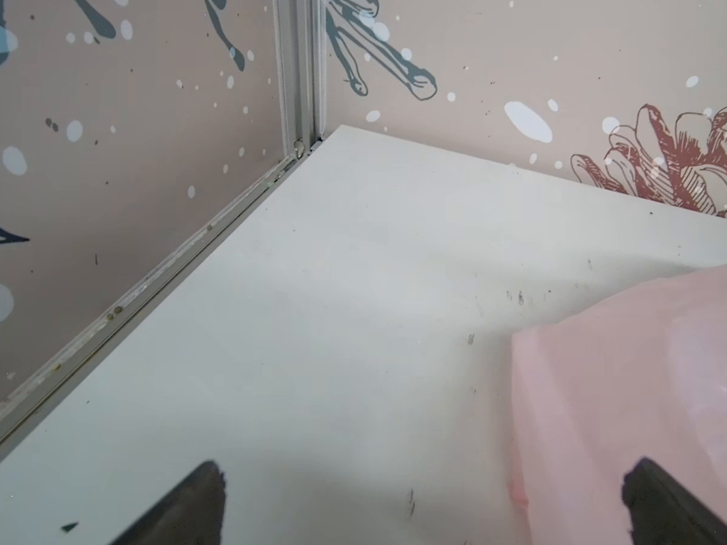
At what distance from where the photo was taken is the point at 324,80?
1.648ft

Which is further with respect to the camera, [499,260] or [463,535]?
[499,260]

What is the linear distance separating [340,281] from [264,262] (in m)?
0.060

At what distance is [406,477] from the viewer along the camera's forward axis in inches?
8.40

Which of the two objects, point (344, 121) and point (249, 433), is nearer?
point (249, 433)

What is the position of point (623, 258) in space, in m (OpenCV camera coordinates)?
(0.243, -0.012, 0.347)

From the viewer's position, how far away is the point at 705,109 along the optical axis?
14.76 inches

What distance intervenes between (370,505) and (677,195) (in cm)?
47.0

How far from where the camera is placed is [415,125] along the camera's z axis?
0.495 m

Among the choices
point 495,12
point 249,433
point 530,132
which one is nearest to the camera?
point 249,433

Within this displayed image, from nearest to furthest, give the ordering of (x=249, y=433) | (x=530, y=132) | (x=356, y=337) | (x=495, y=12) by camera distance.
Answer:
(x=249, y=433) < (x=356, y=337) < (x=495, y=12) < (x=530, y=132)

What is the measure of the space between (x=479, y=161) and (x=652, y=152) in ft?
0.646

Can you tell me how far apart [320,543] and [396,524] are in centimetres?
3.4

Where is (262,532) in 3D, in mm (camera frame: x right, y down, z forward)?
(-43, 108, 198)

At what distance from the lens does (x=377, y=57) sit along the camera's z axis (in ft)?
1.532

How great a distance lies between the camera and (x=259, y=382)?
0.252 meters

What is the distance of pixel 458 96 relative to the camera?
45.9cm

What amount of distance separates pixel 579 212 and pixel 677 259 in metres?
0.100

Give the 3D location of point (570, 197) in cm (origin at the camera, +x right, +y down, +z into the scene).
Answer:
(23.1, -7.8, 41.9)

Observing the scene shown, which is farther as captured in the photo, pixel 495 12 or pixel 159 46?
pixel 495 12

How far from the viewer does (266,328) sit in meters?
0.280

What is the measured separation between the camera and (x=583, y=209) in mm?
404

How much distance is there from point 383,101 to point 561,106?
0.211 meters
